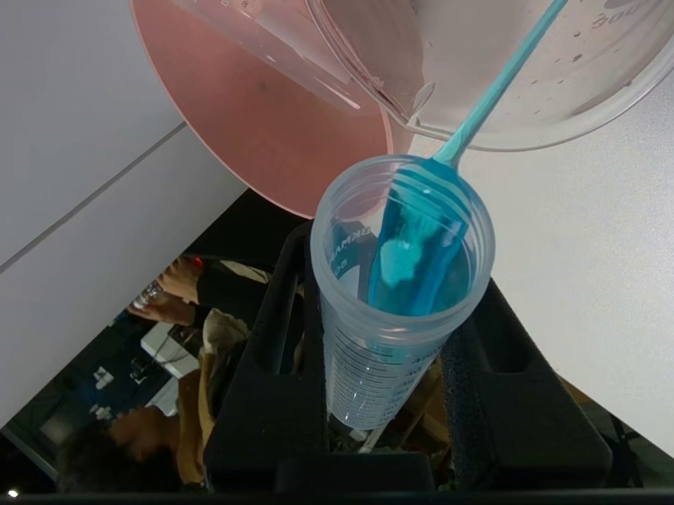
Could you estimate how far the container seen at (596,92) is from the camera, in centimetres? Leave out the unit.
8.8
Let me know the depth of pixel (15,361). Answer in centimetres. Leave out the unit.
46.9
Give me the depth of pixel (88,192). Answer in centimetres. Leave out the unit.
36.9
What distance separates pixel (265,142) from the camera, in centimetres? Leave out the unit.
27.3
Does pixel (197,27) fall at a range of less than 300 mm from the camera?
Yes
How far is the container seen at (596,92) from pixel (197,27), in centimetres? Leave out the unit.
21.2
